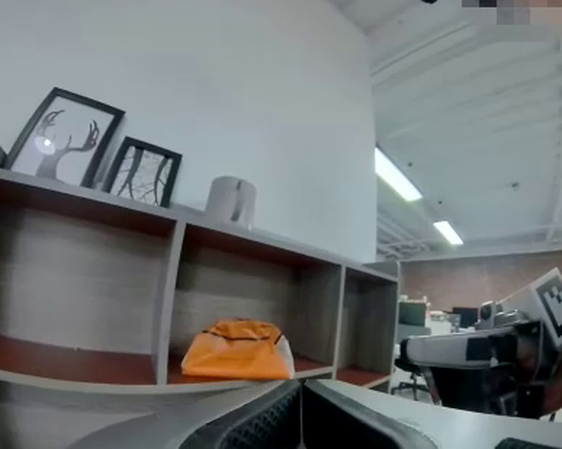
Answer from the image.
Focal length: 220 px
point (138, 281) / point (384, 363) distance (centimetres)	62.2
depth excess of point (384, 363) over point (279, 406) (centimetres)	41.4
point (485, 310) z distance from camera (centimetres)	17.5
